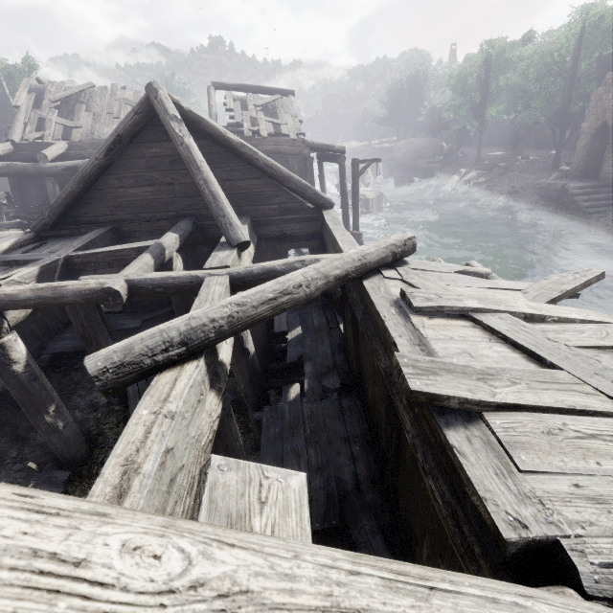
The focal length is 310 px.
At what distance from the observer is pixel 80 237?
798cm

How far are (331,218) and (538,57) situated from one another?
33433 mm

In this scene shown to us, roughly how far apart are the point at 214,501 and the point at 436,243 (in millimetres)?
23215

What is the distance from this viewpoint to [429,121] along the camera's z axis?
155 feet

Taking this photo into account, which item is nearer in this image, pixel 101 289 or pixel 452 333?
pixel 452 333

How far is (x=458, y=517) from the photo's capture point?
7.07 ft

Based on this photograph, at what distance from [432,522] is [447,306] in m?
2.30

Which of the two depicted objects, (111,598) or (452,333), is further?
(452,333)

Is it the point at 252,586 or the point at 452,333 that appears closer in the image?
the point at 252,586

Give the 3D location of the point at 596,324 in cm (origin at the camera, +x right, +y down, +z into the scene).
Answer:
(371, 23, 392)

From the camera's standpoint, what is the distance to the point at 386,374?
3.65 metres

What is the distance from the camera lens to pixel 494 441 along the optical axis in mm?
2182

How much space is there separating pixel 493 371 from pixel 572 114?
36808 mm

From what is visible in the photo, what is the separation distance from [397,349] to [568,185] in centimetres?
2800

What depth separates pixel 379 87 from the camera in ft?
165

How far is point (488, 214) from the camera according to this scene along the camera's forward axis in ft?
83.0

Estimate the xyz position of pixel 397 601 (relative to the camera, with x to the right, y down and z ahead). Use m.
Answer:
(0.23, 0.75, 0.78)

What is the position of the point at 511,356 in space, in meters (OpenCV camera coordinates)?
(2.10, 0.51, 3.13)

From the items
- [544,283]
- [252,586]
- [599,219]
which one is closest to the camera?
[252,586]

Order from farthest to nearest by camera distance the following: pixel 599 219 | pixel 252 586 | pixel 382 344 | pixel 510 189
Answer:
1. pixel 510 189
2. pixel 599 219
3. pixel 382 344
4. pixel 252 586

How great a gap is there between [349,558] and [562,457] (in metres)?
2.04

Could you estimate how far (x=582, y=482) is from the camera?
1.94 meters

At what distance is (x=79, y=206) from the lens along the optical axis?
876 cm
